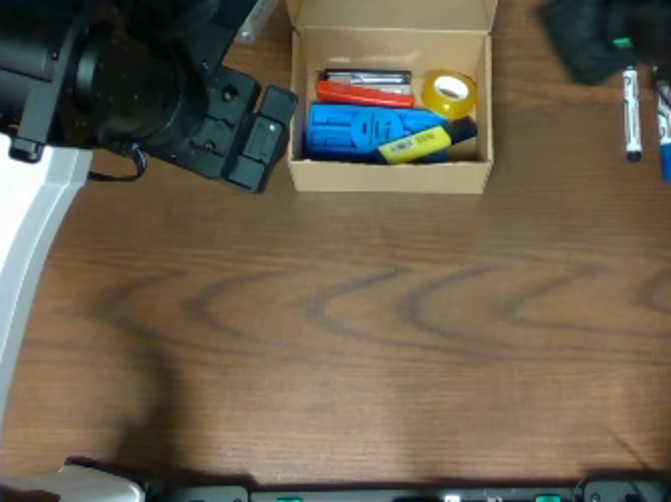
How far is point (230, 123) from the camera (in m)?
0.535
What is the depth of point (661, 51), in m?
0.519
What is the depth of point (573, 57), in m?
0.654
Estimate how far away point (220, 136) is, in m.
0.536
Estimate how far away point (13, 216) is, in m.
0.369
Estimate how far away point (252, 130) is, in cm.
55.4
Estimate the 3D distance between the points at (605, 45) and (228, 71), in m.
0.271
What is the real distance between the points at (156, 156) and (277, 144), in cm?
7.1
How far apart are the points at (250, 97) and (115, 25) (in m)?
0.143
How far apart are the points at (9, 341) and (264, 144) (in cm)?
19.7
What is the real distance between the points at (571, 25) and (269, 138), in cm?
23.6
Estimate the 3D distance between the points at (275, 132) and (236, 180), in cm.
3.7
